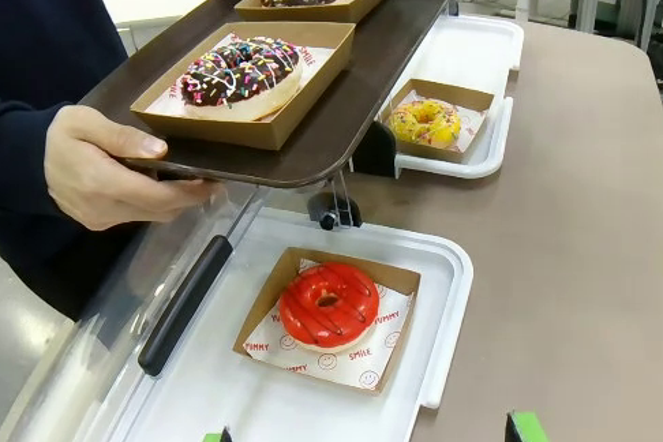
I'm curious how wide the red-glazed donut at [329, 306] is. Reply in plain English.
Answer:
The width of the red-glazed donut at [329, 306] is 3.6 inches.
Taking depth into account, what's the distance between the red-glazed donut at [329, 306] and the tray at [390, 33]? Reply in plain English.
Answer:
The Euclidean distance from the red-glazed donut at [329, 306] to the tray at [390, 33] measures 9.9 inches.
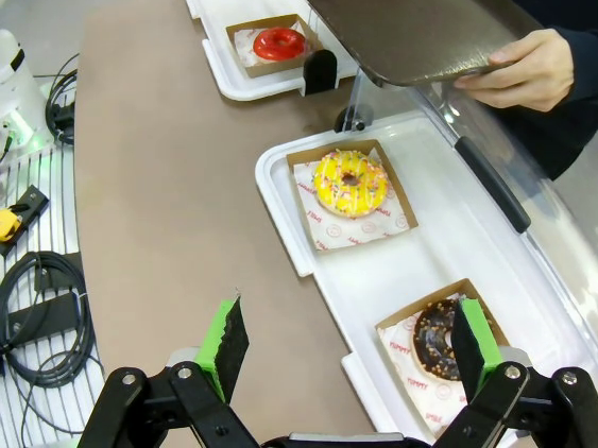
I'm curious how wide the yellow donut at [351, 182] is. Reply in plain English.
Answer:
The width of the yellow donut at [351, 182] is 3.6 inches.
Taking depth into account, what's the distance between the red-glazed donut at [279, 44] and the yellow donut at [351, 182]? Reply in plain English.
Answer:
The Euclidean distance from the red-glazed donut at [279, 44] to the yellow donut at [351, 182] measures 11.9 inches.
